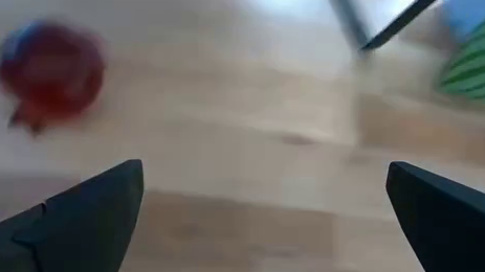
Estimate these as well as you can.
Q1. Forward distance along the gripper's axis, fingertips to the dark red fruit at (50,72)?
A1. 50 mm

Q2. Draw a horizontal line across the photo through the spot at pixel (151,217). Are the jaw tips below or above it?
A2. above

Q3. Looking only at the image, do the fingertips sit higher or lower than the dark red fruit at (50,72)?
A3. lower

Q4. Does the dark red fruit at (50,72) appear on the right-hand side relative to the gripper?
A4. no

